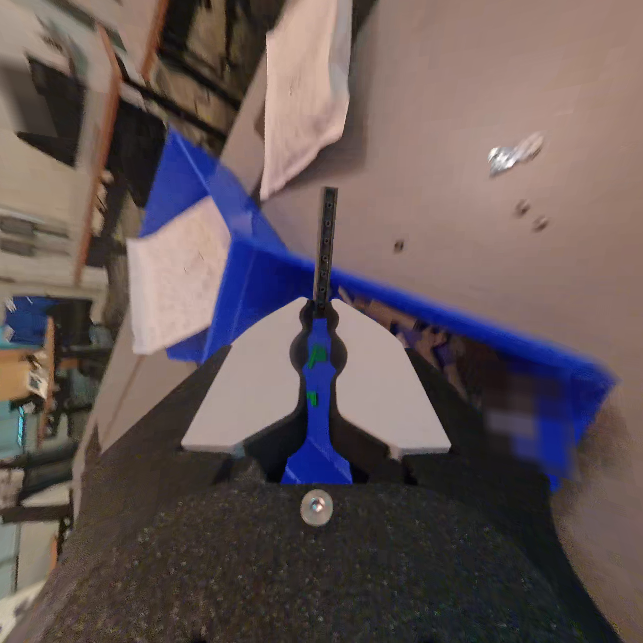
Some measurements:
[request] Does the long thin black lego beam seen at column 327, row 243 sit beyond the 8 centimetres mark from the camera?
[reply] yes
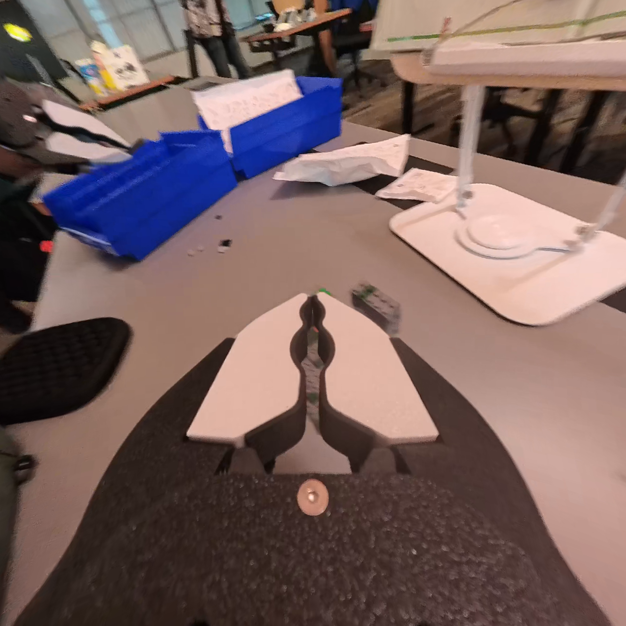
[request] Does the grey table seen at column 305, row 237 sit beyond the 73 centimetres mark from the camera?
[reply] no
